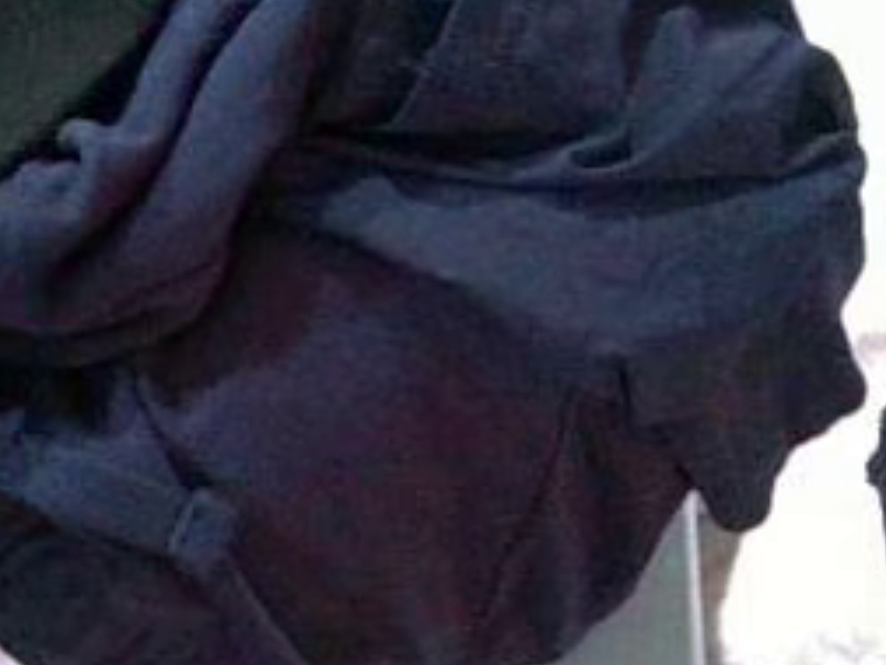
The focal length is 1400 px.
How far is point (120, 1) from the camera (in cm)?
29.6
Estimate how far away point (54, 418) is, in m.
0.287
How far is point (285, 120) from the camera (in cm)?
27.8
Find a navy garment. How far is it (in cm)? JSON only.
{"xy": [450, 253], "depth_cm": 28.2}
